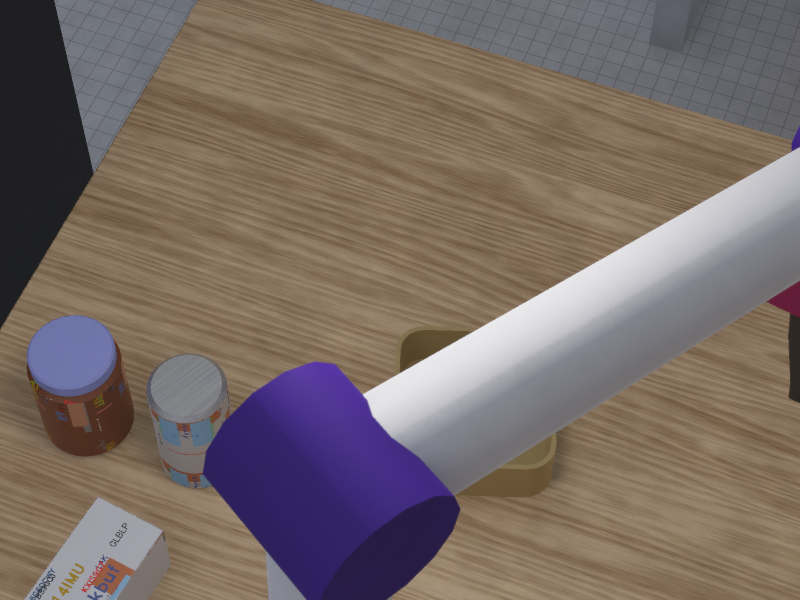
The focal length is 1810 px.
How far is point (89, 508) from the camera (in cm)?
147.5
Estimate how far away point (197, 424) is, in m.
1.463
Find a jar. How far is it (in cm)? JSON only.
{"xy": [80, 385], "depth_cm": 147.9}
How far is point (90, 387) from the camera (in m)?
1.486
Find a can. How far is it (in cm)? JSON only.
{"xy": [187, 413], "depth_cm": 145.8}
